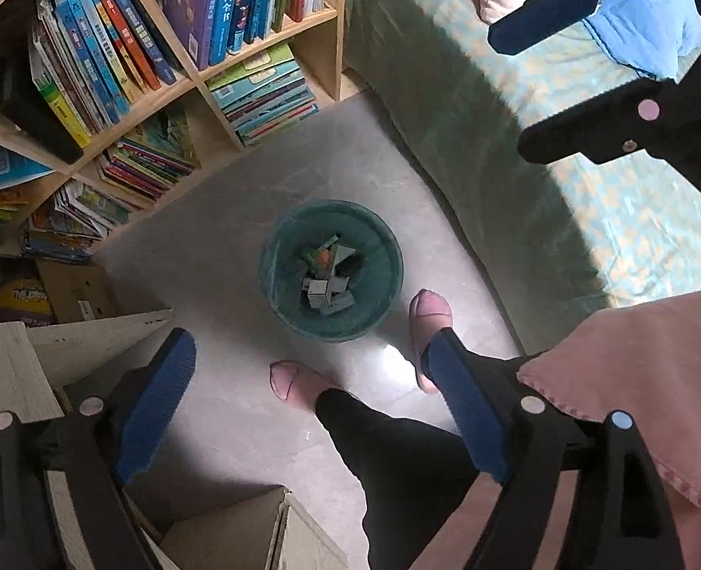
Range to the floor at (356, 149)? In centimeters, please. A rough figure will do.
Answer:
88 cm
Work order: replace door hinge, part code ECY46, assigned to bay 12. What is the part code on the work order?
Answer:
ECY46
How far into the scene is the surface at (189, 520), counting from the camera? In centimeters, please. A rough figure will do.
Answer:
80 cm
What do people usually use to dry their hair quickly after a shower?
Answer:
A hair dryer
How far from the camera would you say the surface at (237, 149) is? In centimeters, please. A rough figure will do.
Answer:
83 cm
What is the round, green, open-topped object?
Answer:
It is a bin with some rubbish in it.
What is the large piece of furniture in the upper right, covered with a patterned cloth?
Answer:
A bed
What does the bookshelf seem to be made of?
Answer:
Light-coloured wood
